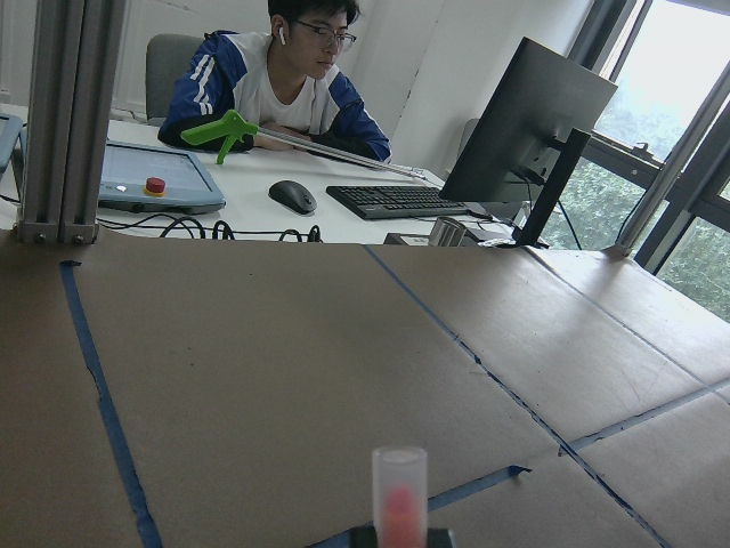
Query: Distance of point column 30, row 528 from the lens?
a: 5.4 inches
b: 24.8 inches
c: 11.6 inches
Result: c: 11.6 inches
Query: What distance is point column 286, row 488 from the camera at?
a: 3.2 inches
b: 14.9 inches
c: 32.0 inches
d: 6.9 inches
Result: b: 14.9 inches
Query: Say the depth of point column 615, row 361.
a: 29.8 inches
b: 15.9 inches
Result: a: 29.8 inches
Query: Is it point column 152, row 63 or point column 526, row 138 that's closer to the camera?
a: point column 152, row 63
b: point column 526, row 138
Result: b: point column 526, row 138
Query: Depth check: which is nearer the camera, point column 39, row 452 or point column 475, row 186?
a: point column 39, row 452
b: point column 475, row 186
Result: a: point column 39, row 452
